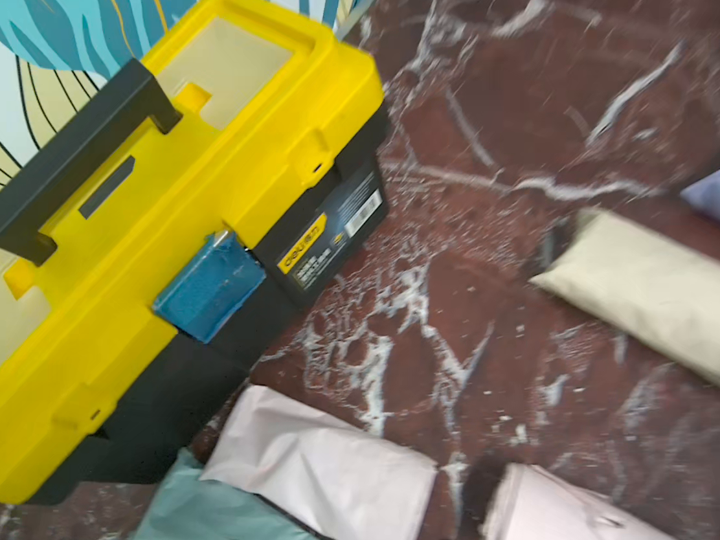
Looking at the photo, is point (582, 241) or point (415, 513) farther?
point (582, 241)

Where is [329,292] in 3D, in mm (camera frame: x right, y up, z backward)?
(-30, -22, -417)

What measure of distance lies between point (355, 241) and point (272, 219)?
0.129 meters

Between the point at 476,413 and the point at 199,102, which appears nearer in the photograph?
the point at 199,102

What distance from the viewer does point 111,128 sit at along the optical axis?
25.6 centimetres

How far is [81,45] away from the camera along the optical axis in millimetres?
391

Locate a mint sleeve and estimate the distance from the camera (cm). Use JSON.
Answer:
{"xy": [202, 509], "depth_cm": 32.6}

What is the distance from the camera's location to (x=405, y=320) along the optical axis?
1.263ft

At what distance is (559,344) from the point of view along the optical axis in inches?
13.58

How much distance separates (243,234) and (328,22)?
43.0 cm

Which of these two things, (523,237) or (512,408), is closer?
(512,408)

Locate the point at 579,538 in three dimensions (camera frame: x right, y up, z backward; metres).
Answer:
(0.129, -0.149, -0.251)

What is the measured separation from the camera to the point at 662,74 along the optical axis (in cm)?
43.5

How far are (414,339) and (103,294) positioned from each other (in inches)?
9.40

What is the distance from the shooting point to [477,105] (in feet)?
1.558

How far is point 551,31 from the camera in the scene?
1.619 feet

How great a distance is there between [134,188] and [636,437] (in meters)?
0.374

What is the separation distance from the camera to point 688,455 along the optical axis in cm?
29.3
